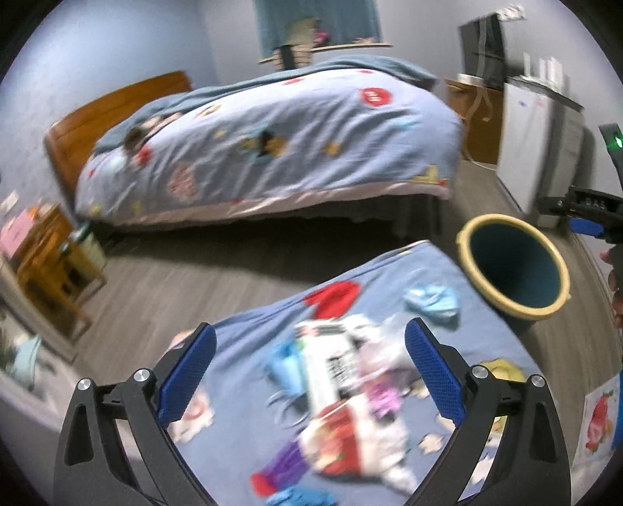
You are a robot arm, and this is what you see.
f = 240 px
pixel [390, 344] distance from pixel [123, 296] (millimeters): 1092
pixel [166, 319] to pixel [296, 215] straight line (millimeters): 562
farther from camera (pixel [123, 296] vs pixel [401, 362]): pixel [123, 296]
viewer distance to pixel [296, 215] (millimeters): 700
farther one between pixel [166, 319] and pixel [200, 361]: pixel [166, 319]
camera proximity pixel [390, 344] vs pixel [253, 66]: pixel [390, 344]
estimated 3D distance, pixel [401, 362] to pixel [200, 361] (millimeters): 223
